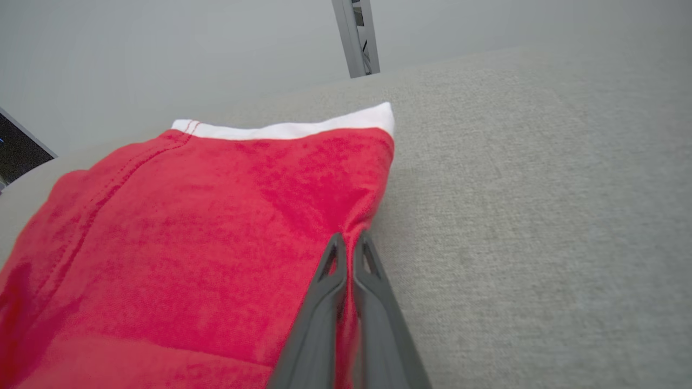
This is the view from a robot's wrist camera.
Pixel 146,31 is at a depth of 21 inches.
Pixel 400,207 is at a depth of 6 inches.
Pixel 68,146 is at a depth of 31 inches.
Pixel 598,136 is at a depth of 6 inches.
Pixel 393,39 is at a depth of 21 inches.
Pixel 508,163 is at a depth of 6 inches.
